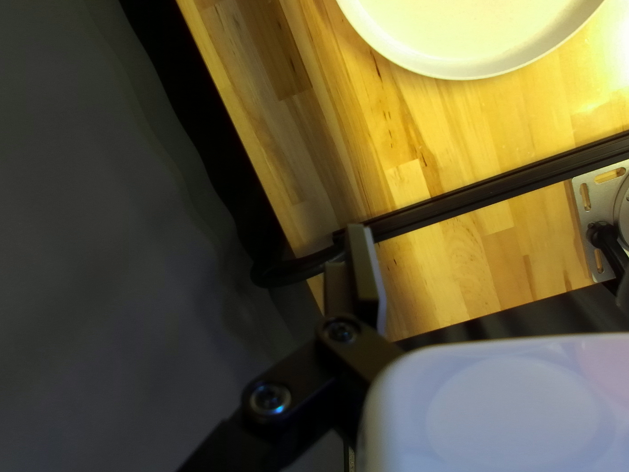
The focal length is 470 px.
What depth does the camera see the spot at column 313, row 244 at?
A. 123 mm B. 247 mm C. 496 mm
C
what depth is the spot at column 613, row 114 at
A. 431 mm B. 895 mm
A
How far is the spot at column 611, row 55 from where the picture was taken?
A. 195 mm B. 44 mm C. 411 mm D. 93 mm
C
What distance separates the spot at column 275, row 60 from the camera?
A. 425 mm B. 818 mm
A
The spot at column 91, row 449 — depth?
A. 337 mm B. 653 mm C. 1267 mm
A
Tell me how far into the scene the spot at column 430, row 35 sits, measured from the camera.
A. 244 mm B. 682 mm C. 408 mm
C
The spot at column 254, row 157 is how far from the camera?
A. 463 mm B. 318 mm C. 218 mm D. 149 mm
A
